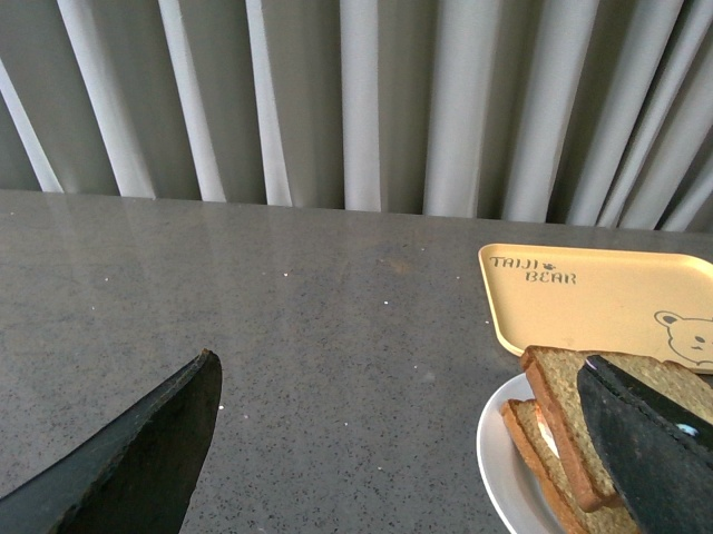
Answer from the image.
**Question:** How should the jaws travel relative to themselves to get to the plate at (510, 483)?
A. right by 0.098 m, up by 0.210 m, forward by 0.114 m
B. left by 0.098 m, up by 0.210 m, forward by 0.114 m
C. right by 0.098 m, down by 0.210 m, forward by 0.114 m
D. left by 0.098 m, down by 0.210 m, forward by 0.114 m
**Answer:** C

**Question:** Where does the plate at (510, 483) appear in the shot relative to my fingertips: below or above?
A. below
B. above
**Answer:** A

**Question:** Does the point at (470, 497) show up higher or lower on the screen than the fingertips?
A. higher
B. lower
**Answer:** B

